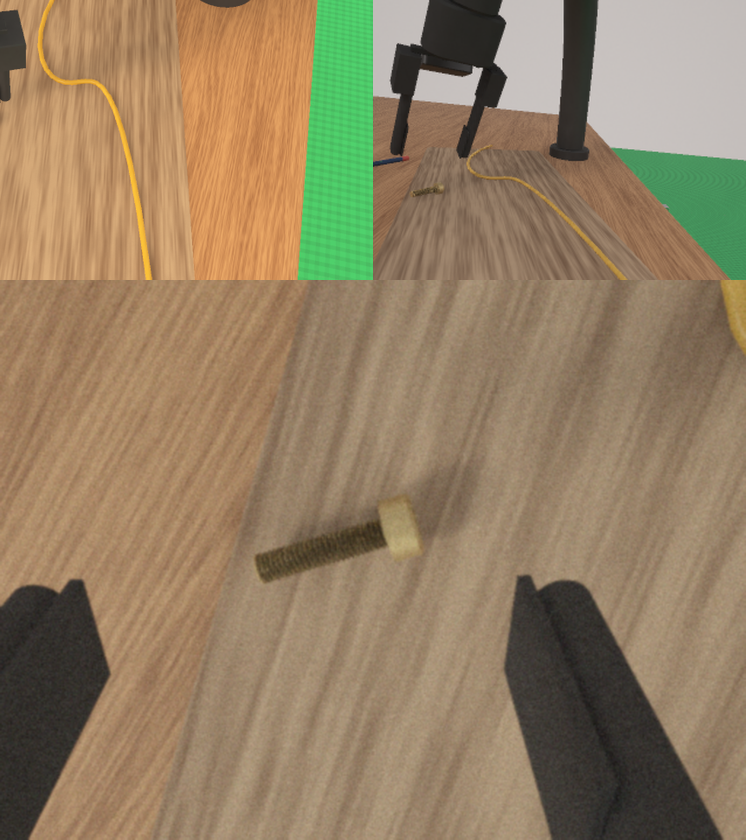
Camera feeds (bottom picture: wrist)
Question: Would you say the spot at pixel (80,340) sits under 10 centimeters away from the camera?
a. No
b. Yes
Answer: a

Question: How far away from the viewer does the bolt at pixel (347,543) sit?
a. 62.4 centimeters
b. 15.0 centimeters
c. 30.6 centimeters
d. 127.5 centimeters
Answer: b

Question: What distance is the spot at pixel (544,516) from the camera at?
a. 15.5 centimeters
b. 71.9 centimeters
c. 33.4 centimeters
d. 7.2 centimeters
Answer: a

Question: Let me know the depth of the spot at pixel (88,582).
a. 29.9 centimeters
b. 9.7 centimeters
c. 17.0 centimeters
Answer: c

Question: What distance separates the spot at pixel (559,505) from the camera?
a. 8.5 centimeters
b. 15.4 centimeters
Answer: b

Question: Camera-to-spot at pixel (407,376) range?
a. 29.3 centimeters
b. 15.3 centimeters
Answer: b

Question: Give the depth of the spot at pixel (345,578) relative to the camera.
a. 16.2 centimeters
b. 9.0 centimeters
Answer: a

